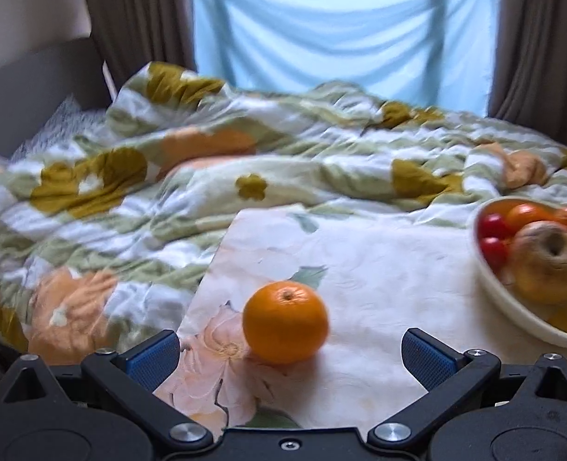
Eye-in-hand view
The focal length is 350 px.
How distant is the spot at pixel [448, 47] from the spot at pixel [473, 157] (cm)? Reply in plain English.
Measured in 3D, the distance from the spot at pixel [473, 157] to the spot at pixel [448, 47] is 77.4cm.
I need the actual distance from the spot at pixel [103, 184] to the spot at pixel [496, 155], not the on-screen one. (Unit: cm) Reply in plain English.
The distance of the spot at pixel [103, 184] from the spot at pixel [496, 155] is about 98.2cm.
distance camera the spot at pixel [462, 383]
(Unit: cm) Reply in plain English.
The spot at pixel [462, 383] lies at roughly 7.3cm from the camera.
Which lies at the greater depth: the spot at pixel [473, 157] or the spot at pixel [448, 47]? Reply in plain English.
Comparing the spot at pixel [473, 157] with the spot at pixel [448, 47], the object at greater depth is the spot at pixel [448, 47].
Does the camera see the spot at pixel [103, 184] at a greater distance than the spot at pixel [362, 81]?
No
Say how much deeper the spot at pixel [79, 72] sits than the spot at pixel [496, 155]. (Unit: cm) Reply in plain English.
Taking the spot at pixel [496, 155] as the reference, the spot at pixel [79, 72] is farther away by 38.9cm.
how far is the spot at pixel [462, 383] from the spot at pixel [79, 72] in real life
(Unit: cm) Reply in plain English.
Measured point to point, the spot at pixel [79, 72] and the spot at pixel [462, 383] are 154.1cm apart.
